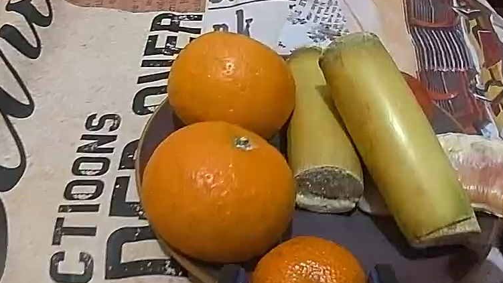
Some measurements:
Set the gripper width for the large orange at <218, 188>: how wide is it?
A) 90 mm
B) 61 mm
B) 61 mm
Need to know the nearer one: the dark plate or the large orange at <218, 188>.
A) the large orange
B) the dark plate
A) the large orange
Tell me the distance between the large orange at <218, 188> and the dark plate at <426, 273>.
A) 71 mm
B) 100 mm
B) 100 mm
